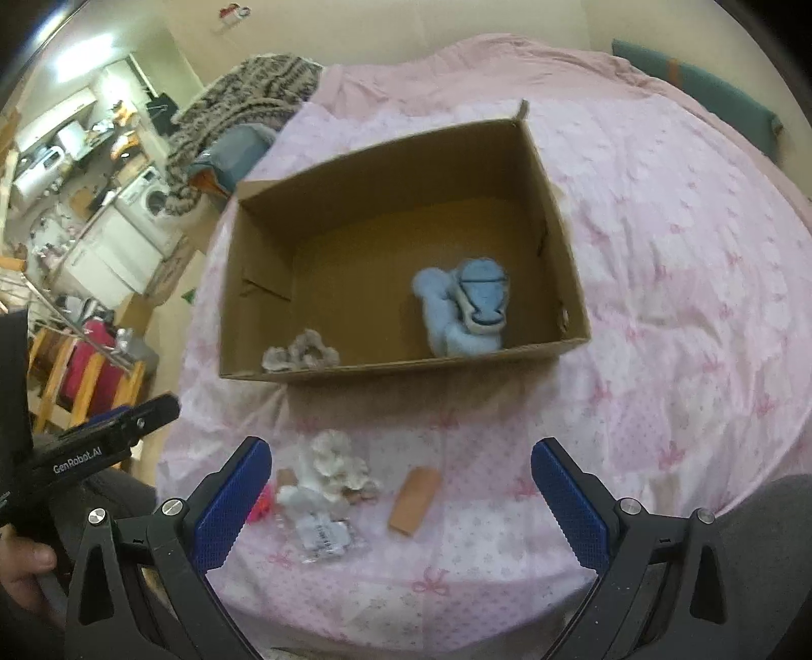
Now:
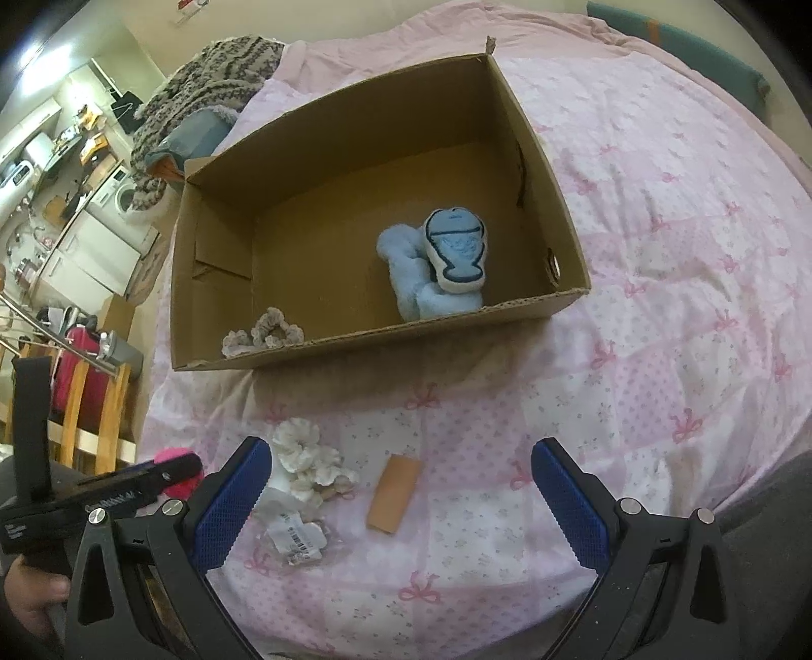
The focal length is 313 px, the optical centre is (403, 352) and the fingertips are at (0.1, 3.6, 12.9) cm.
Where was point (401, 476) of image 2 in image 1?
[421, 486]
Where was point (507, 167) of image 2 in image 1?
[530, 222]
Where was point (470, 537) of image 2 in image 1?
[478, 540]
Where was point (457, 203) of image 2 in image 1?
[485, 254]
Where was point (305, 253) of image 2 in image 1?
[344, 283]
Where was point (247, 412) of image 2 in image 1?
[281, 421]
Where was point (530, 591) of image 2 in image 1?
[526, 588]
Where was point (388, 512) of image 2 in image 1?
[408, 516]
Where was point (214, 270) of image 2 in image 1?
[259, 289]
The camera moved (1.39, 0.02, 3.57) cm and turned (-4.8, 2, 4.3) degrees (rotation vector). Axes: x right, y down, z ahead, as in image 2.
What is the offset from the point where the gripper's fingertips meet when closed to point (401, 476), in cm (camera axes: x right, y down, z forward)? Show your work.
In image 1: (421, 486)
Lens distortion: too large to triangulate
Estimated depth ≈ 19.0 cm
Right of the camera ≈ -0.2 cm
Down from the camera ≈ 8.0 cm
From the fingertips = (right, down, depth) - fingertips = (-0.2, 8.0, 19.0) - (0.1, 3.6, 12.9) = (-0.3, 4.4, 6.1) cm
Would the fingertips close on that exact spot? no
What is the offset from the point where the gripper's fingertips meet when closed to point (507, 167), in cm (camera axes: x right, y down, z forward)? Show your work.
In image 1: (530, 222)
Lens distortion: too large to triangulate
Estimated depth ≈ 22.1 cm
Right of the camera ≈ 8.7 cm
Down from the camera ≈ -15.6 cm
From the fingertips = (right, down, depth) - fingertips = (8.7, -15.6, 22.1) - (0.1, 3.6, 12.9) = (8.6, -19.2, 9.2) cm
Would the fingertips close on that exact spot? no
